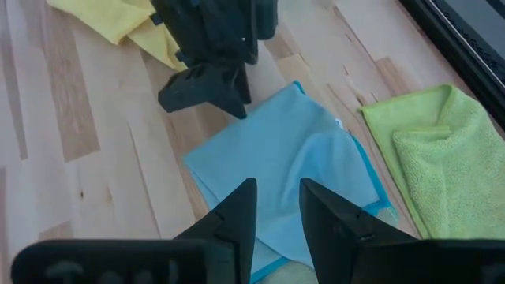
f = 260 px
> If the end effector travels 40 cm straight along where it's pointed, does it stop short of the light blue towel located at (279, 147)?
nope
> Find the left/right offset of the light blue towel relative to the tips of the gripper.
right by 2.2 cm
